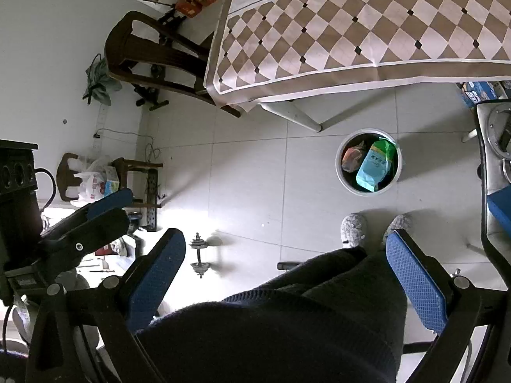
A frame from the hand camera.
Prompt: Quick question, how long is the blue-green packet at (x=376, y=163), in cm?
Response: 19.1 centimetres

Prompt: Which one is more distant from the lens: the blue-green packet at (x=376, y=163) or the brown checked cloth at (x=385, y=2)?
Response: the blue-green packet

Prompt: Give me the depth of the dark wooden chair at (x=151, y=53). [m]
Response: 1.037 metres

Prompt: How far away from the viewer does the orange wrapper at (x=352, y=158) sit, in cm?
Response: 90.6 centimetres

